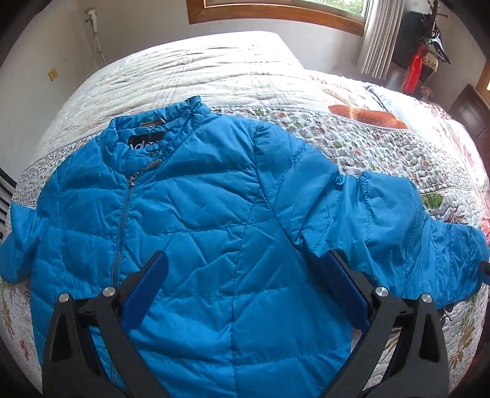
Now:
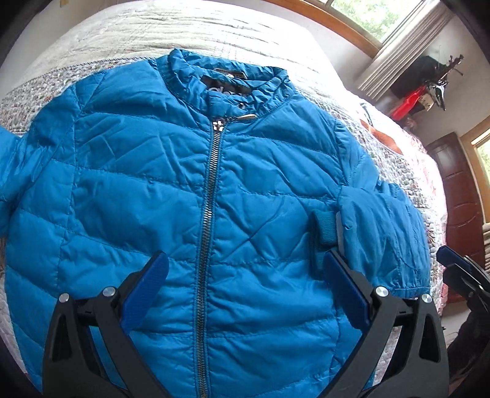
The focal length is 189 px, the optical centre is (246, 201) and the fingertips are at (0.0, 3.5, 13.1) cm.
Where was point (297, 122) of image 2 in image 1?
[197, 150]
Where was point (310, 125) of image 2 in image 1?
[214, 146]
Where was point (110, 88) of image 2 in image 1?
[74, 168]
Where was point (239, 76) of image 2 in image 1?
[159, 122]
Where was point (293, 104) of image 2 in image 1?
[198, 131]
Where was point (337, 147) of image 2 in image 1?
[253, 156]
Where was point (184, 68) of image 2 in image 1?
[112, 138]
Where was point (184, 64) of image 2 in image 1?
[113, 134]
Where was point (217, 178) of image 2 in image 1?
[125, 226]
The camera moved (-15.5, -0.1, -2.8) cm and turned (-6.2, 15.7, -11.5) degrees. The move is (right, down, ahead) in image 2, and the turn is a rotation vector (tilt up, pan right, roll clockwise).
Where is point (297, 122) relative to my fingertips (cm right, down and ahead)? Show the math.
Match in image 1: (197, 150)
Lens distortion: small
Corrected for the turn = (197, 150) rotated by (6.2, -15.7, 11.5) degrees = (149, 104)
Shift in x = 149 − 297 = -148 px
Pixels from centre = 149 − 246 = -97 px
Depth = (focal length × move right − pixels from centre × move ahead) ÷ shift = (189 × (-15.5) − (-97) × (-2.8)) ÷ (-148) = (-2929.5 − 271.6) ÷ (-148) = -3201.1 ÷ (-148) = 21.6 cm
Right of the camera ≈ 6.4 cm
Down from the camera ≈ -9.9 cm
From the fingertips = (right, down, depth) − fingertips = (6.4, -9.9, 21.6) − (0.0, 3.5, 13.1) = (6.4, -13.4, 8.5) cm
Would closing now pinch that exact spot? no
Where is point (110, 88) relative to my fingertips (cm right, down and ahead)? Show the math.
Match in image 1: (74, 168)
Lens distortion: too large to triangulate
Depth by eye ≈ 14.3 cm
Right of the camera ≈ -15.4 cm
Down from the camera ≈ -12.8 cm
From the fingertips = (right, down, depth) − fingertips = (-15.4, -12.8, 14.3) − (0.0, 3.5, 13.1) = (-15.4, -16.3, 1.2) cm
Would closing now pinch that exact spot? no
